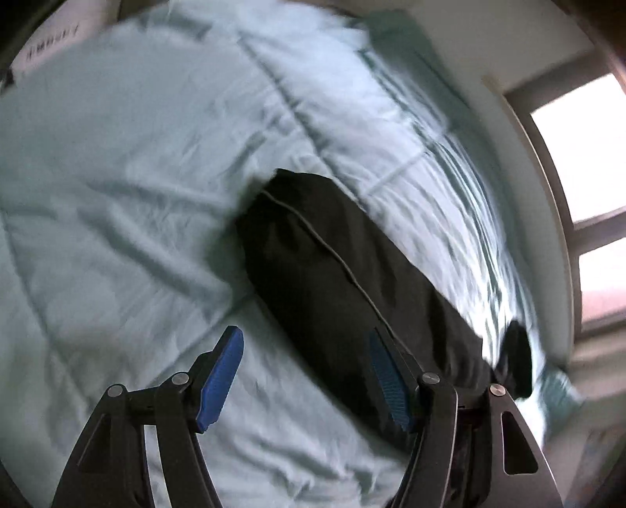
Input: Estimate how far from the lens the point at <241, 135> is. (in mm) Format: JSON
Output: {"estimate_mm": 199}
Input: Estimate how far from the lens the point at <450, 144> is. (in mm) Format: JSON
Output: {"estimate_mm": 413}
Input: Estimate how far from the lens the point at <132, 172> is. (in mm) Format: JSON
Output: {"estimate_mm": 146}
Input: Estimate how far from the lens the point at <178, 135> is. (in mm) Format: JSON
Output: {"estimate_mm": 169}
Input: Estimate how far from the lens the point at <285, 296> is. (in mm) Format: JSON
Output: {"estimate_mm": 173}
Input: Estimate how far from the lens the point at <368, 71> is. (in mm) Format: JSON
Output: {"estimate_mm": 329}
